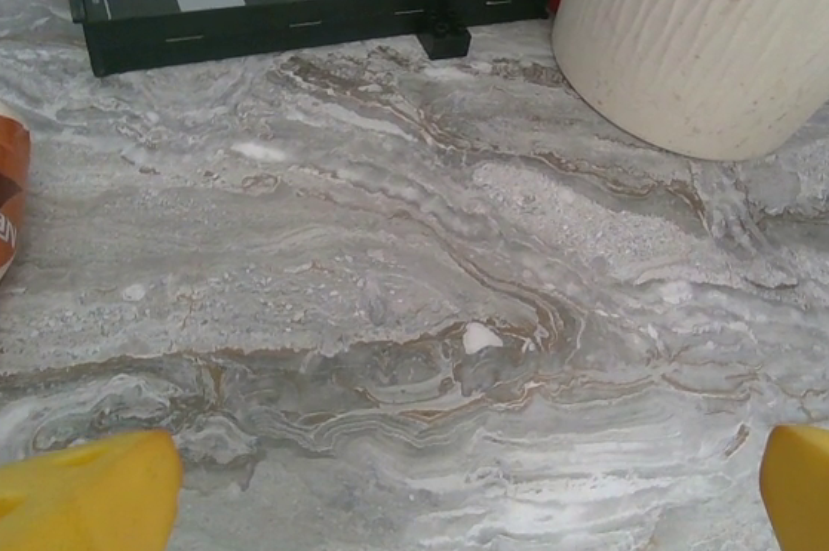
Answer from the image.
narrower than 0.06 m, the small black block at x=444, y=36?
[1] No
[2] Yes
2
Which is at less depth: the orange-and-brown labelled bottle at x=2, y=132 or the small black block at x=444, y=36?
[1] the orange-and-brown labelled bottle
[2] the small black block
1
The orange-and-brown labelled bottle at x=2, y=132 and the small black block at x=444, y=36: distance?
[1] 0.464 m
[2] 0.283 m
2
